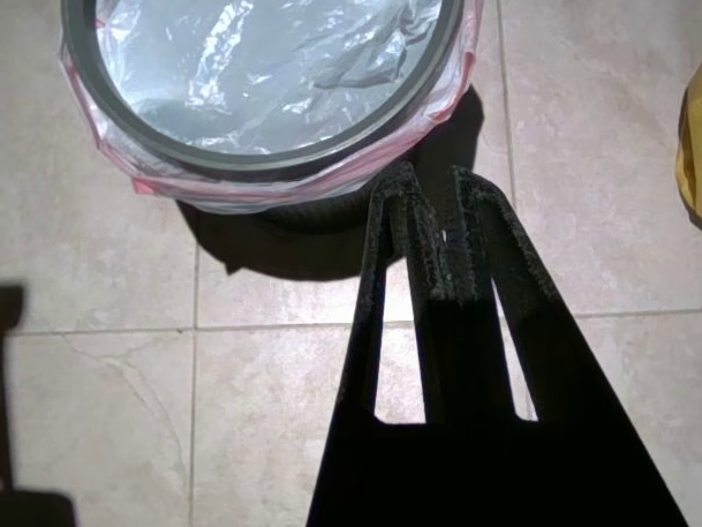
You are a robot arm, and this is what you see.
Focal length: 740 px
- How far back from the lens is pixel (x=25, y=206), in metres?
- 0.744 m.
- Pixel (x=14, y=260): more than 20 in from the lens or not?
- Yes.
